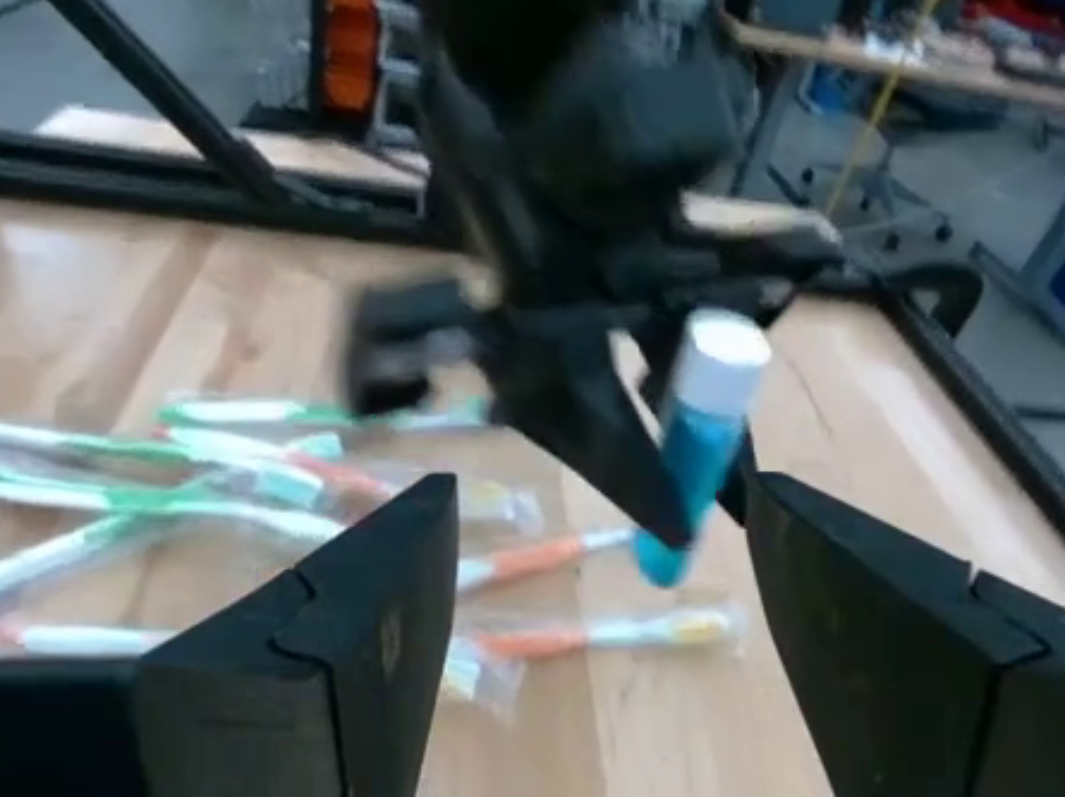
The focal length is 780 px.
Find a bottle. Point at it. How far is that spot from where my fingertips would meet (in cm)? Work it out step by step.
Where the fingertips would meet: at (602, 501), depth ≈ 10.9 cm
Bottle: at (723, 350), depth ≈ 20.5 cm
Forward = object depth − fingertip depth = 20.5 − 10.9 = 9.6 cm
Right of the fingertips ≈ 4.1 cm
Down from the fingertips ≈ -2.4 cm
Total distance = √(forward² + right² + down²) = √(9.6² + 4.1² + (-2.4)²) = 10.7 cm
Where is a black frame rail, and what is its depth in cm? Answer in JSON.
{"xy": [223, 187], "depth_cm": 57.9}
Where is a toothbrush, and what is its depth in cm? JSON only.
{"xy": [692, 628], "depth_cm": 35.4}
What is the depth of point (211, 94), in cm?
281.7
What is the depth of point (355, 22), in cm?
236.9
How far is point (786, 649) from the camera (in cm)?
9.3
